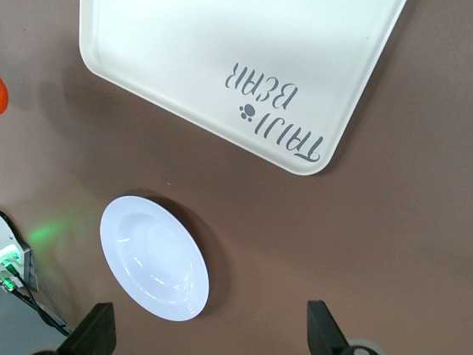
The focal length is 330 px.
Trimming one side off the image so that the plate seen at [153, 257] is cut out, which side goes, the left or right? left
For someone being photographed and looking back at this camera, is the plate seen at [153, 257] on their left or right? right
